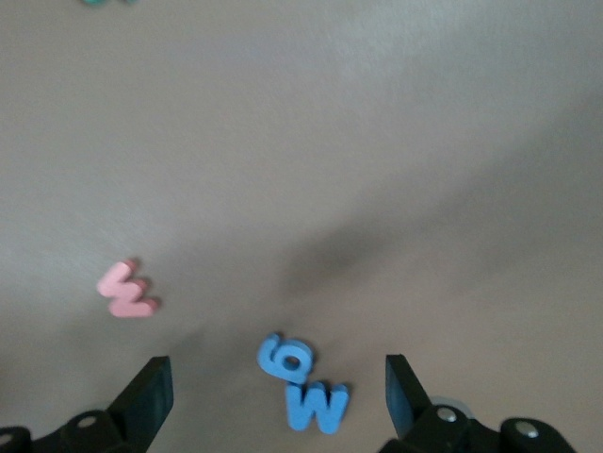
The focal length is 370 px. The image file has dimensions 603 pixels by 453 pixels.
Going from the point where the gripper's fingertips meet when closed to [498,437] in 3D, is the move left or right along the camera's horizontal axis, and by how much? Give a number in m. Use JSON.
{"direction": "right", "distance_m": 0.065}

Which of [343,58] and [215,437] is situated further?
[215,437]

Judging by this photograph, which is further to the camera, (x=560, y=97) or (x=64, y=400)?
(x=64, y=400)

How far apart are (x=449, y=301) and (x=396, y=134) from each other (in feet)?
0.342

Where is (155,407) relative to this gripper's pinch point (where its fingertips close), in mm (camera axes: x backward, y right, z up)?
(32, -43, -6)

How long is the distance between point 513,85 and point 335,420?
221mm

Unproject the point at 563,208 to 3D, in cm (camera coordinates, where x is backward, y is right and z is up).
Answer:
(-20.6, 14.8, 1.1)

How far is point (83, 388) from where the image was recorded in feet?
0.787

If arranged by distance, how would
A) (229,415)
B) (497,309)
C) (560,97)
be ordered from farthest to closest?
(229,415) > (497,309) > (560,97)

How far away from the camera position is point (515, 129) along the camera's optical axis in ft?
0.652

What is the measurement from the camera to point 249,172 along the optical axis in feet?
0.687

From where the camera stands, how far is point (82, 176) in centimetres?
21.4

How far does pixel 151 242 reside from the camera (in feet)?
0.719

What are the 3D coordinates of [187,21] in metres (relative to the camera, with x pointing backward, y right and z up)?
(-0.196, -0.063, 0.112)

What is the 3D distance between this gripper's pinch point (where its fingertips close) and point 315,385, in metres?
0.078

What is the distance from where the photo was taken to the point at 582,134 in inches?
7.79

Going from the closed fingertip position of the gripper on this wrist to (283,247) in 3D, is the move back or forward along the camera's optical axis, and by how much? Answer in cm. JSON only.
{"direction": "forward", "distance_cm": 5.3}

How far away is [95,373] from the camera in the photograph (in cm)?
23.7

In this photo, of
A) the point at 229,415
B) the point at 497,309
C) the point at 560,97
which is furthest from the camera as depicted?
the point at 229,415

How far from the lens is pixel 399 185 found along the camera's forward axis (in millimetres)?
207

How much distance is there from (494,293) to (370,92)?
5.46 inches

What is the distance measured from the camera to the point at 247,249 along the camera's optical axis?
0.218 meters

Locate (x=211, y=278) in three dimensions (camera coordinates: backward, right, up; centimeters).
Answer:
(-22.2, -5.6, -3.1)

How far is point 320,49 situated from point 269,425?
0.232m

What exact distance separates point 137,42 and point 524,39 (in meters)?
0.208

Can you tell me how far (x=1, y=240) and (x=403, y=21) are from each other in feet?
0.883

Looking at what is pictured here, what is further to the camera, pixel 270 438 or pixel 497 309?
pixel 270 438
